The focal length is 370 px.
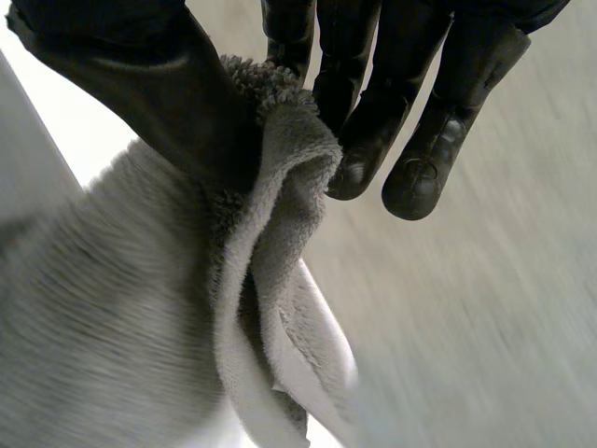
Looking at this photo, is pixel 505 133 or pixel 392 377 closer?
pixel 505 133

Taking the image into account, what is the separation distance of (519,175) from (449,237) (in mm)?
136

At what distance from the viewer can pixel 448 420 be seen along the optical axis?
66.1 centimetres

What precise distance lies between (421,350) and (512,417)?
0.193m

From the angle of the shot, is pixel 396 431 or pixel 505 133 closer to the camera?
pixel 505 133

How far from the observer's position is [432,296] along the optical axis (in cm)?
61.6

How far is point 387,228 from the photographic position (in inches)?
23.98

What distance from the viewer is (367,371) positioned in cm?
67.3

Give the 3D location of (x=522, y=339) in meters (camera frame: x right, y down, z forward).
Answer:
(0.372, 0.194, 0.596)

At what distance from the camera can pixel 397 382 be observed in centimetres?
66.5

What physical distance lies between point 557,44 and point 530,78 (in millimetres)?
51

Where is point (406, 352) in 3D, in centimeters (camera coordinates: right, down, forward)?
(19.7, 23.3, 64.9)

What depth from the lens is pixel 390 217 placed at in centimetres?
60.4

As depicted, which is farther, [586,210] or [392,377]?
[392,377]

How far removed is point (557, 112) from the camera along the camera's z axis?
51.5 centimetres

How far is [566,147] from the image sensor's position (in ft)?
1.710

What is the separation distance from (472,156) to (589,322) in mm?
318

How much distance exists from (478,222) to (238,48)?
0.477 metres

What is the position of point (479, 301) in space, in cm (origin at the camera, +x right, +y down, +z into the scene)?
(30.3, 13.1, 59.9)

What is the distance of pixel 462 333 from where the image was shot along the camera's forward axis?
2.027 ft

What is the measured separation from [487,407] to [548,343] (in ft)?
0.511
